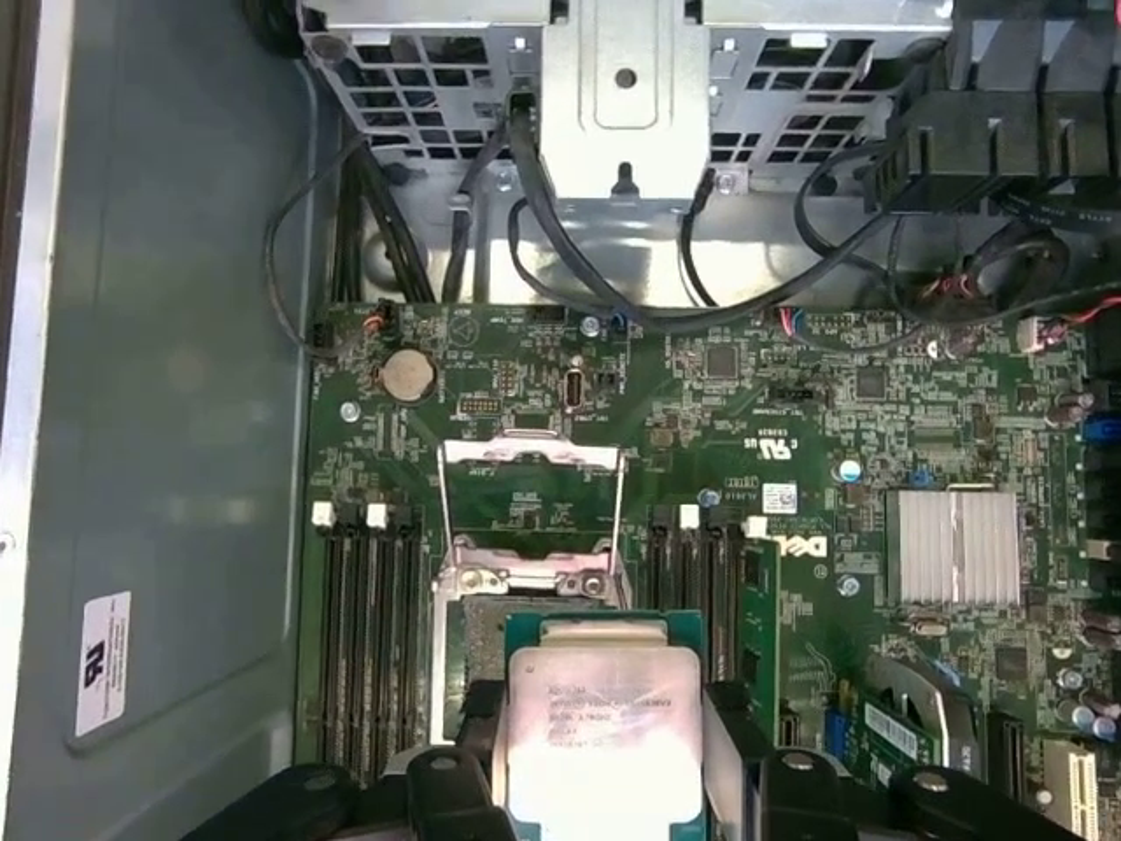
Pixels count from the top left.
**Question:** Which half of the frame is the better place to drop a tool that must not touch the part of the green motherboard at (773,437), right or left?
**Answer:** Left.

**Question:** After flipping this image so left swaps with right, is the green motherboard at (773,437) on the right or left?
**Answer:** Left.

